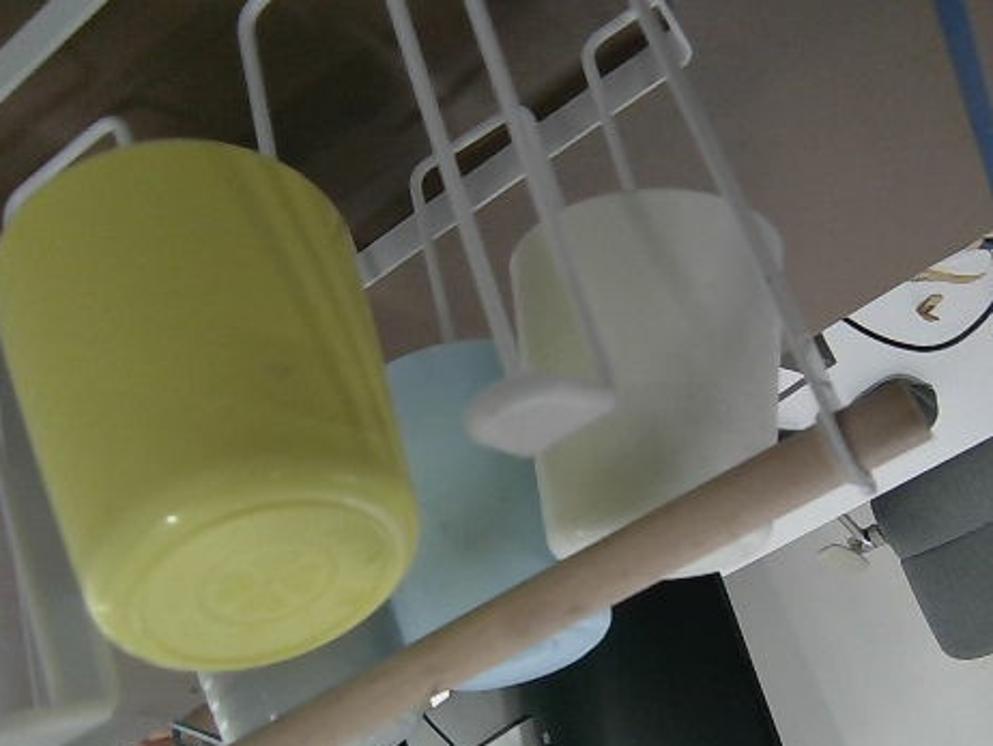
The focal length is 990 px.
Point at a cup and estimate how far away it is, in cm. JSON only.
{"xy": [181, 319], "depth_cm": 16.7}
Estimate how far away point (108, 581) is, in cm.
16.0
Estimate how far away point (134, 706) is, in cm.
65.7
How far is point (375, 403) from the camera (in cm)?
18.0
